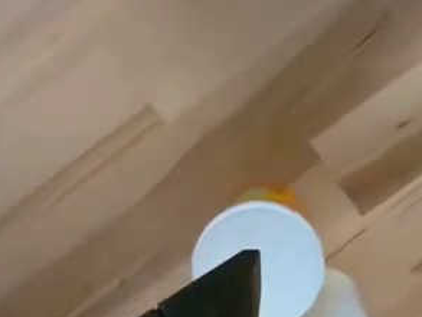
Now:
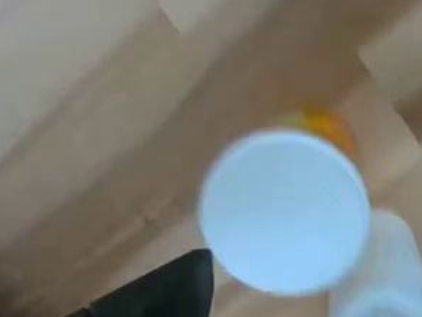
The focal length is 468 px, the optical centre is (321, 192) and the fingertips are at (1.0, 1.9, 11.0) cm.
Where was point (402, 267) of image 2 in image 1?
[350, 311]
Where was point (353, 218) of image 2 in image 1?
[314, 267]
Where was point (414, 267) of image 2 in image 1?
[359, 312]
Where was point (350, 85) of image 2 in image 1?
[304, 168]
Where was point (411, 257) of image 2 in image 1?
[356, 304]
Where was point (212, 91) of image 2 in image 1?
[190, 170]
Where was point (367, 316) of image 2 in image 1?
out of view
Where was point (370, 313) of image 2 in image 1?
out of view
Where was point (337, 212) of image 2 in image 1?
[301, 263]
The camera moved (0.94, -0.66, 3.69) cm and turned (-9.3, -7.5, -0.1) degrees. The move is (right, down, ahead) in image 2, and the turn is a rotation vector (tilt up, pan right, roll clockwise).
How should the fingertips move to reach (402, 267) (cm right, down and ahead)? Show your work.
In image 1: (350, 311)
Lens distortion: small
Corrected for the turn = (350, 311) rotated by (9.3, 7.5, 0.1) degrees = (411, 234)
Shift in y = 234 - 267 = -33 px
Pixels from centre = 234 - 192 = 42 px
Depth = (focal length · move down - pixels from centre · move ahead) / shift = (468 · (-0.66) - 42 · 3.69) / (-33) = (-308.88 - 154.98) / (-33) = -463.86 / (-33) = 14.1 cm
Right of the camera = (x - centre x) · depth / focal length = (402 - 321) · 14.1 / 468 = 2.4 cm
Down from the camera = (y - centre y) · depth / focal length = (267 - 192) · 14.1 / 468 = 2.3 cm
From the fingertips = (right, down, depth) - fingertips = (2.4, 2.3, 14.1) - (1.0, 1.9, 11.0) = (1.4, 0.4, 3.1) cm
Between the fingers? no
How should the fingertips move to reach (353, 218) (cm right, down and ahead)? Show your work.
In image 1: (314, 267)
Lens distortion: small
Corrected for the turn = (314, 267) rotated by (9.3, 7.5, 0.1) degrees = (375, 191)
Shift in y = 191 - 218 = -27 px
Pixels from centre = 191 - 192 = -1 px
Depth = (focal length · move down - pixels from centre · move ahead) / shift = (468 · (-0.66) - (-1) · 3.69) / (-27) = (-308.88 - (-3.69)) / (-27) = -305.19 / (-27) = 11.3 cm
Right of the camera = (x - centre x) · depth / focal length = (353 - 321) · 11.3 / 468 = 0.8 cm
Down from the camera = (y - centre y) · depth / focal length = (218 - 192) · 11.3 / 468 = 0.6 cm
From the fingertips = (right, down, depth) - fingertips = (0.8, 0.6, 11.3) - (1.0, 1.9, 11.0) = (-0.2, -1.3, 0.3) cm
Between the fingers? maybe
